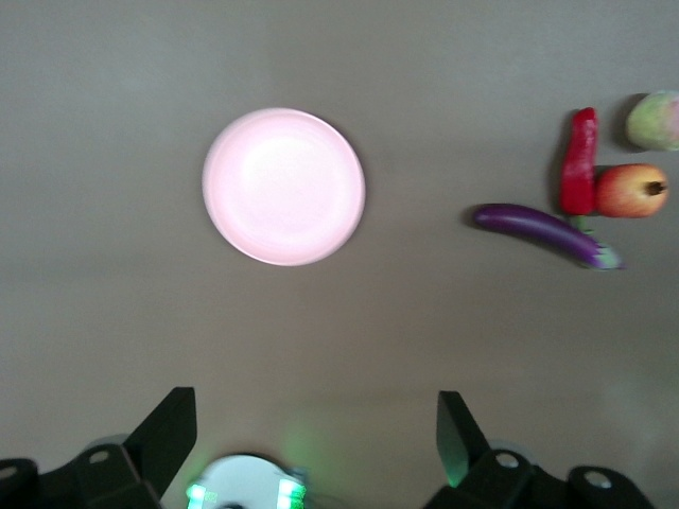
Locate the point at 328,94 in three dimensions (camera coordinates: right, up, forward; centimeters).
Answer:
(-1.8, 20.3, 50.8)

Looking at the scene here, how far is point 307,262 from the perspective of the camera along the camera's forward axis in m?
0.557

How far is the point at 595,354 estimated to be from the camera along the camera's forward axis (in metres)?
0.658

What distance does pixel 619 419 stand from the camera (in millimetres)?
703

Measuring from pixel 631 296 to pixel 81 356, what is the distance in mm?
845

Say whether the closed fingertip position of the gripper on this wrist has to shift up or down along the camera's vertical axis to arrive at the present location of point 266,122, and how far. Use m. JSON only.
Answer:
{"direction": "up", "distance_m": 0.229}

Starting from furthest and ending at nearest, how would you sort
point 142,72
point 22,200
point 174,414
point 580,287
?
1. point 580,287
2. point 22,200
3. point 142,72
4. point 174,414

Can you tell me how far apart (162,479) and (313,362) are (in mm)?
521

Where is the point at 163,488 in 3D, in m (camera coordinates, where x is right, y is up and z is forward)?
(-0.055, -0.071, 0.126)

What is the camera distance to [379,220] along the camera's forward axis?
1.856 feet

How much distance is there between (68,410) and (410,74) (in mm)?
715

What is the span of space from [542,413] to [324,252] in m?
0.473

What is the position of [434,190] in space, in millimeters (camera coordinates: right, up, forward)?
(124, 93, 556)

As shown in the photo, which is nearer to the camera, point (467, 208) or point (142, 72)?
point (142, 72)

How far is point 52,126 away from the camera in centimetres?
50.5

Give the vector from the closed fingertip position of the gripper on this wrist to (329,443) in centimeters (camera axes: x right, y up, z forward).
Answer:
(-1.2, -25.1, 53.0)

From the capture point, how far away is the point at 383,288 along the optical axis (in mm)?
601

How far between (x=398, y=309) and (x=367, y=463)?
0.304 m

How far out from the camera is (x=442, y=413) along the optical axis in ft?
0.464

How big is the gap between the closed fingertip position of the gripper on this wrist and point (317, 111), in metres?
0.428

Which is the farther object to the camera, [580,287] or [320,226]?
[580,287]

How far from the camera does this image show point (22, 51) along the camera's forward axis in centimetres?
47.6

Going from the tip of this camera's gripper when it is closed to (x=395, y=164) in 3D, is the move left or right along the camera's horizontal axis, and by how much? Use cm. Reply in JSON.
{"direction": "right", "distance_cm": 7.9}

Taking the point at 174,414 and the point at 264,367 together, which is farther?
the point at 264,367

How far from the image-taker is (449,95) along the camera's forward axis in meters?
0.516

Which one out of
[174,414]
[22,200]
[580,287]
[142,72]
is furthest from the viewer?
[580,287]

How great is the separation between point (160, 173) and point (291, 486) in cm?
54.9
